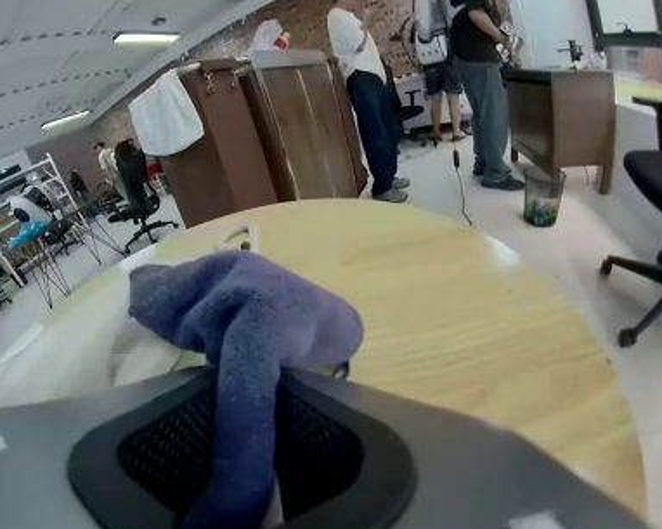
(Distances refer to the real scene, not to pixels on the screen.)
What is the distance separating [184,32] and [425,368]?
5402mm

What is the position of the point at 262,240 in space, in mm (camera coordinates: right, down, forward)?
(-79, -28, 299)

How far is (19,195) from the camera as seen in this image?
1124mm

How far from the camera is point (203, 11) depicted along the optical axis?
2624 mm

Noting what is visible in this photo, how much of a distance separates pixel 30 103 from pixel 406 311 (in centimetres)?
575.6

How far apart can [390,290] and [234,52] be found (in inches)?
186.20

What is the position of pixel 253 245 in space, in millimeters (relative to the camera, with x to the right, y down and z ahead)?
(-86, -21, 284)

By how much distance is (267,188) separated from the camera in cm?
94.3

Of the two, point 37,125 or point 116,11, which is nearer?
point 116,11

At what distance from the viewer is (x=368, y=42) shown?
4.522 ft

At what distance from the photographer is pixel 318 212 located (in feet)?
1.087

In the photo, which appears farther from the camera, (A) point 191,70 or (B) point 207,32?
(B) point 207,32

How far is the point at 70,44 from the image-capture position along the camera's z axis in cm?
152.6

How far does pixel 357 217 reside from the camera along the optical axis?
0.299 meters

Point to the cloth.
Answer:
(240, 326)

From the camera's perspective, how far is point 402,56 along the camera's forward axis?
9.580 ft

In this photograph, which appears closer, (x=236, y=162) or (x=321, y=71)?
(x=236, y=162)

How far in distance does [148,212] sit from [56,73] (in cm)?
310.2
